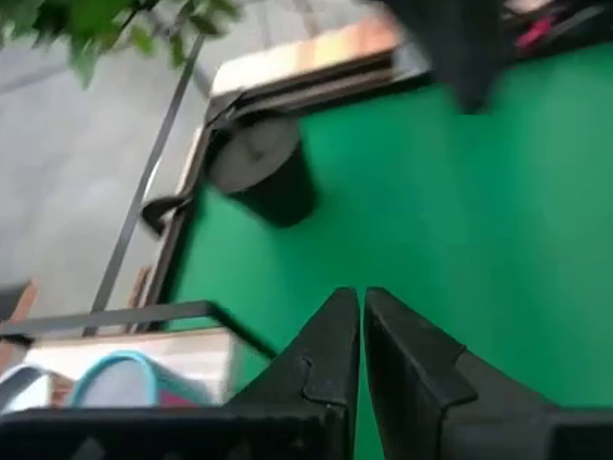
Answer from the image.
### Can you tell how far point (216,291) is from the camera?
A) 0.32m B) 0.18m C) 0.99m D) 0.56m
D

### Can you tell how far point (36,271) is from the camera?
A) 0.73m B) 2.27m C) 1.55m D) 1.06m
B

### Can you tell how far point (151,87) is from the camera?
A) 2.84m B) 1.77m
A

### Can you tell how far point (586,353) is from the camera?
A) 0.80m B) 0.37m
B

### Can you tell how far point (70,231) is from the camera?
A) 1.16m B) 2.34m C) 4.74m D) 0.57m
B

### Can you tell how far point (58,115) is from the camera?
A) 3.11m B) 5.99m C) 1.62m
A

